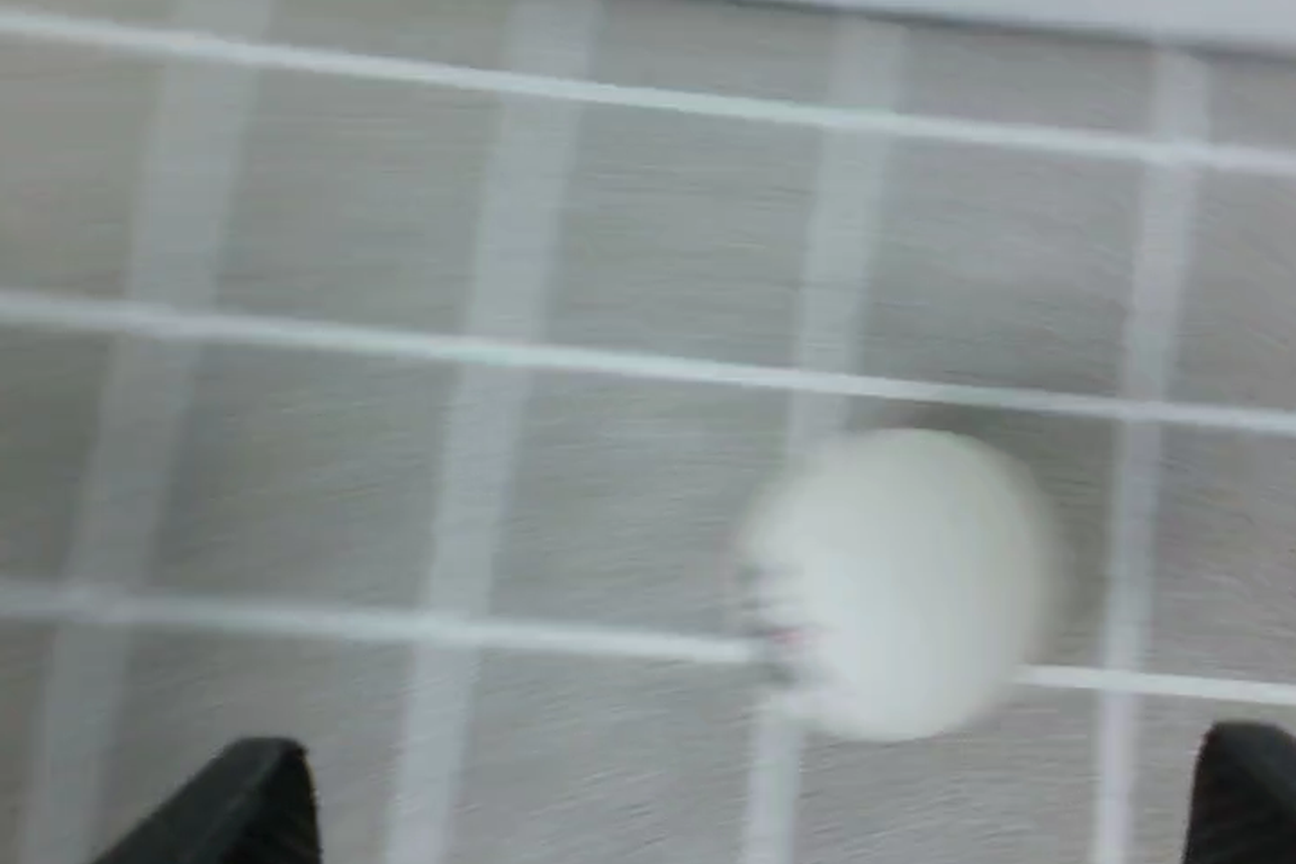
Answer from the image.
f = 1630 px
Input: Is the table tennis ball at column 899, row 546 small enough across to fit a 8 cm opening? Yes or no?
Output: yes
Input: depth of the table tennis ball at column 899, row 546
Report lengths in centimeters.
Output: 22.8 cm
